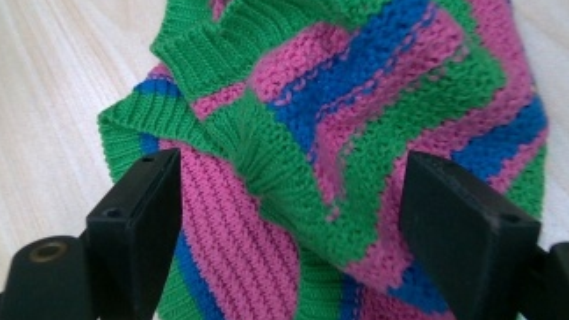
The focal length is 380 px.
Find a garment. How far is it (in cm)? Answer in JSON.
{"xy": [338, 50], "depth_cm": 10.1}
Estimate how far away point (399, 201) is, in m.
0.101
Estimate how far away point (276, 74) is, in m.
0.102
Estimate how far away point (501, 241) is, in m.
0.063
